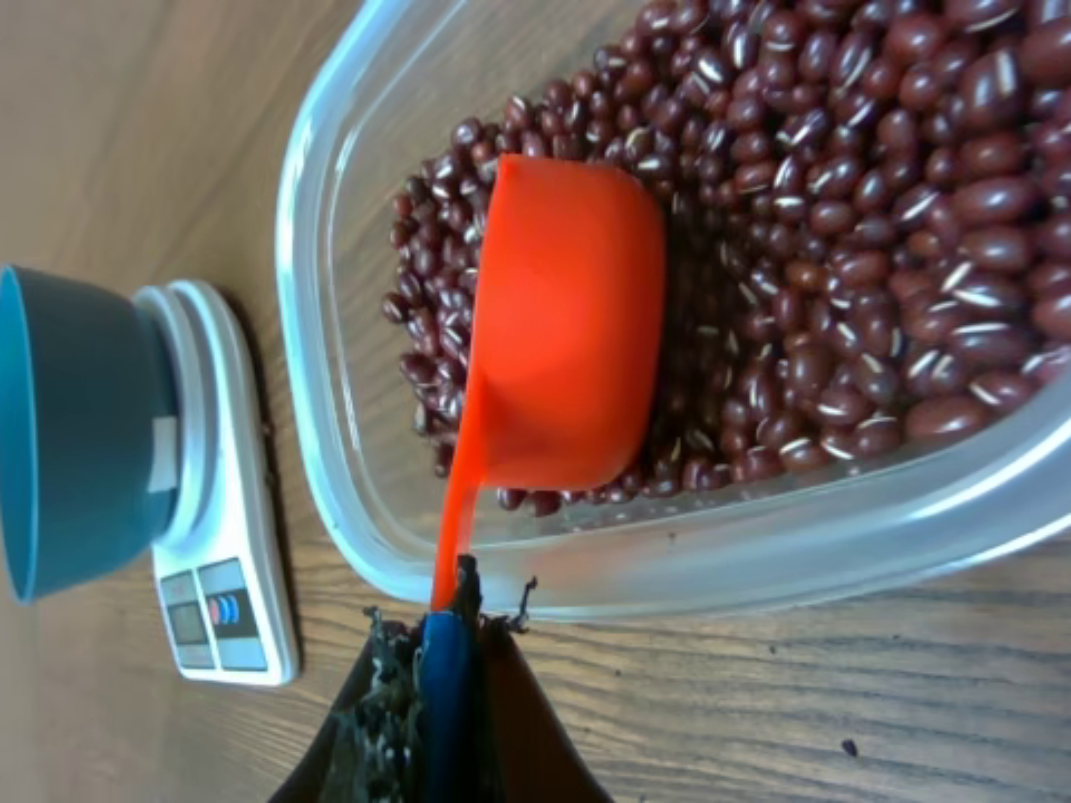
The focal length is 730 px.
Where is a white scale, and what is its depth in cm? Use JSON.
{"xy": [219, 581], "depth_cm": 36.3}
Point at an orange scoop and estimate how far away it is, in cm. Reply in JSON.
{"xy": [572, 253], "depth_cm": 11.3}
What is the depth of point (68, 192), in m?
0.707
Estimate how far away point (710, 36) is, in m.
0.125
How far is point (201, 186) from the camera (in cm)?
43.4
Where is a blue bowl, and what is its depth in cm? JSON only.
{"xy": [81, 380], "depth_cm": 30.8}
